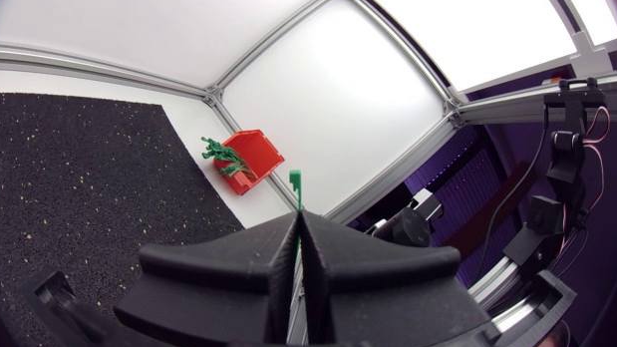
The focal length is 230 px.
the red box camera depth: 76.8 cm
